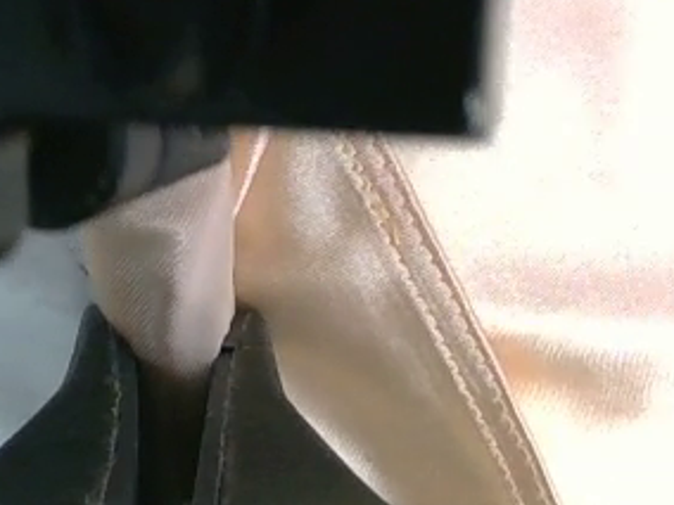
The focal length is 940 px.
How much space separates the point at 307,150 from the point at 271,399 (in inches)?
1.82

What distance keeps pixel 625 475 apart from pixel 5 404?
112 mm

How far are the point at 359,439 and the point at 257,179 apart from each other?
51 millimetres

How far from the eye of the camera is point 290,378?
157 millimetres

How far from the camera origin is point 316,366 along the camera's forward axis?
0.16m

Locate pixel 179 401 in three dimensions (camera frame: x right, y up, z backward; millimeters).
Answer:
(-19, -17, -108)

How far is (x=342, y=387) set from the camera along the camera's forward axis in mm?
159

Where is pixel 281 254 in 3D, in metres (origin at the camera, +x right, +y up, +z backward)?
(-0.009, 0.000, -0.148)

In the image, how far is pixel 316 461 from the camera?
0.09 metres

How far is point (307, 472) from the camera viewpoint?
0.09 m

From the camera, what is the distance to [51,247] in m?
0.14

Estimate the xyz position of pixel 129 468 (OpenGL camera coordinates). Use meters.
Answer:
(-0.020, -0.020, -0.087)

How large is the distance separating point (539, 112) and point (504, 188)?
1.3cm

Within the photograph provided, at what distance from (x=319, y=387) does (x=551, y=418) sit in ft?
0.14

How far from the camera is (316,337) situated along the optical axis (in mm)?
154

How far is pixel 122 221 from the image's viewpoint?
11.2 cm

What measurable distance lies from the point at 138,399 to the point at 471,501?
0.08 meters

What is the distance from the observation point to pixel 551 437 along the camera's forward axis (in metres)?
0.17
